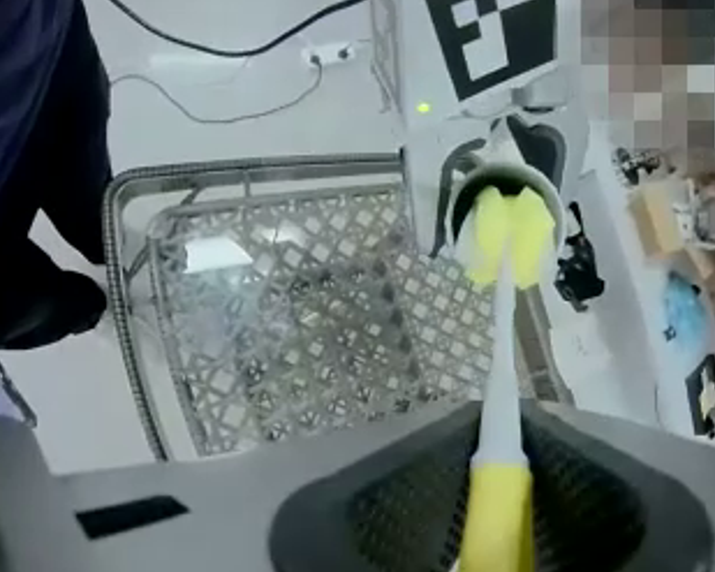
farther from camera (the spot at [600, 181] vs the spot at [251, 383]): The spot at [600, 181].
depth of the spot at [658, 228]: 28.1 inches.
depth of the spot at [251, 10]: 47.1 inches.
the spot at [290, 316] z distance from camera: 19.5 inches.
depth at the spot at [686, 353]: 33.1 inches.
